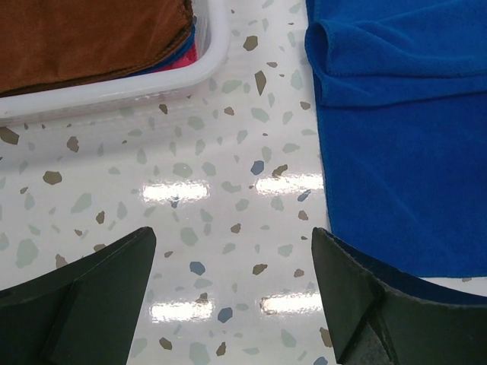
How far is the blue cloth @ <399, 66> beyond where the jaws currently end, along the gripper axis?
About 19.7 centimetres.
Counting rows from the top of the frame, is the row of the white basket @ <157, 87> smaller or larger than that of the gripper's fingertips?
The row number is smaller for the white basket @ <157, 87>.
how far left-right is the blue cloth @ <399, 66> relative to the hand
It's 15.8 centimetres to the right.
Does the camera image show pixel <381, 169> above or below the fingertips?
In the camera image, pixel <381, 169> is above the fingertips.
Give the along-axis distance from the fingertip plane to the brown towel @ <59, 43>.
The brown towel @ <59, 43> is 18.7 centimetres ahead.
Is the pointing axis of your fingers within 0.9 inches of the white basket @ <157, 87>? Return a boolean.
false
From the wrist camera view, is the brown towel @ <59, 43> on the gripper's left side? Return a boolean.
true
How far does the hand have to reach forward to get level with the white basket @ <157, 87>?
The white basket @ <157, 87>: 10.2 centimetres.
